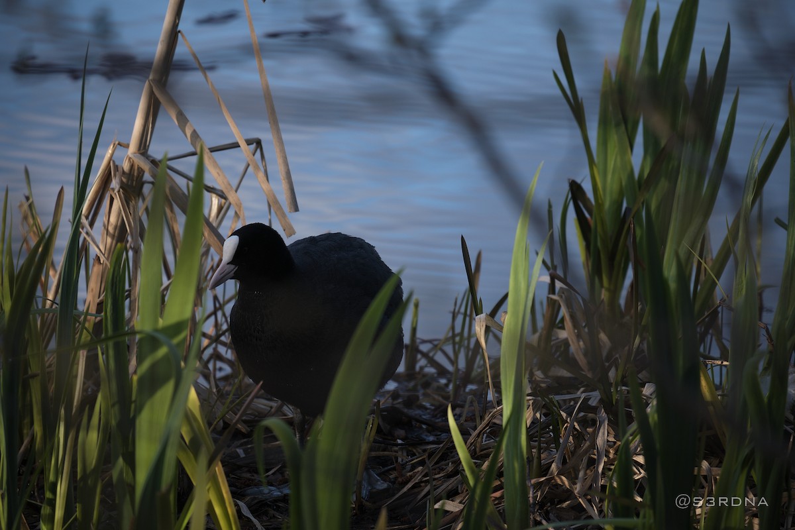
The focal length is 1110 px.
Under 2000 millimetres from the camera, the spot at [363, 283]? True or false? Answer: true
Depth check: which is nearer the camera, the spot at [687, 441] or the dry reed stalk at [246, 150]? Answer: spot at [687, 441]
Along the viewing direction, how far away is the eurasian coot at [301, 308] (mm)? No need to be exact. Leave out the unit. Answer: 1136
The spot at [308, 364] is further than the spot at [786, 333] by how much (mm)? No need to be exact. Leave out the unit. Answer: 356
